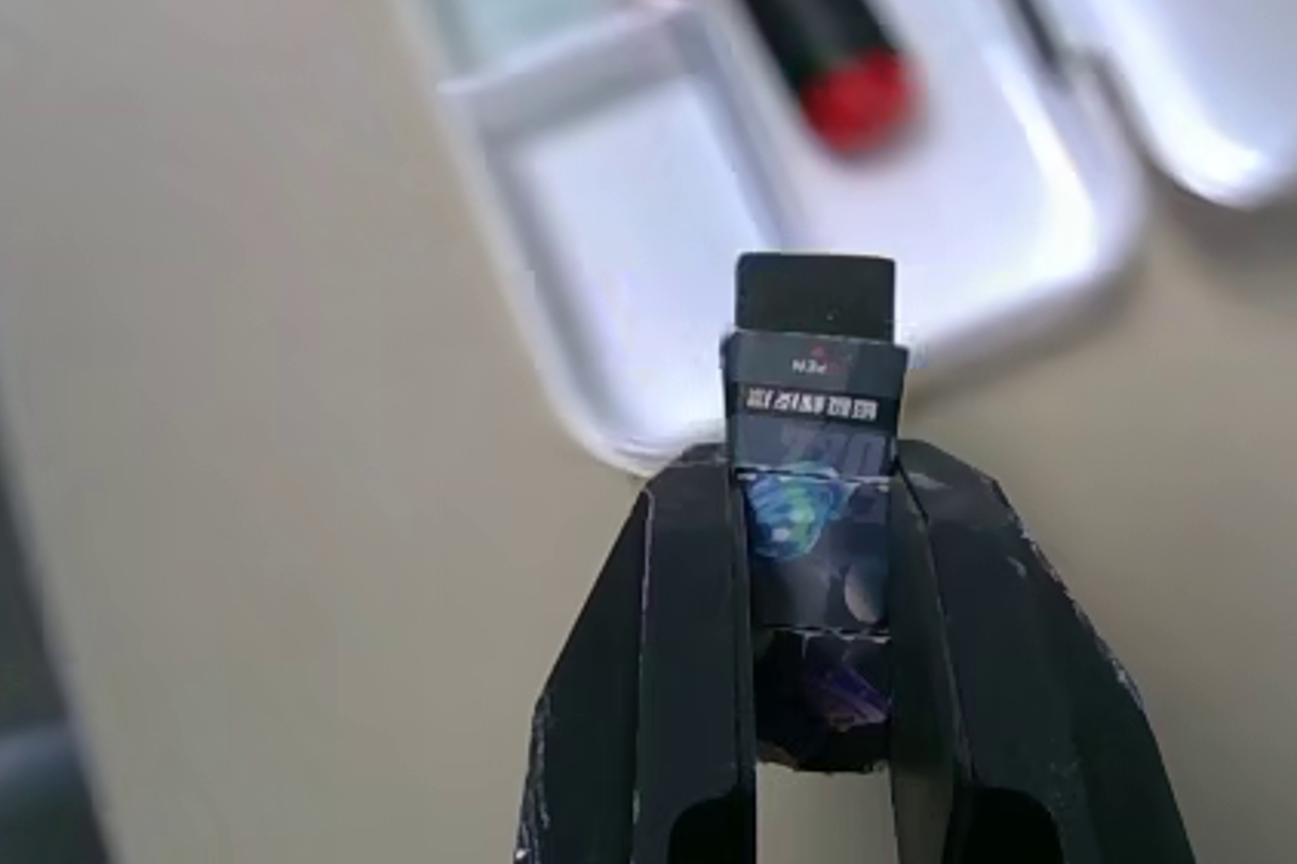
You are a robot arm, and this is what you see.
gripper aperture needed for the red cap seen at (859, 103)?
1.4 centimetres

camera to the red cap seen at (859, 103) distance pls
16.8 centimetres

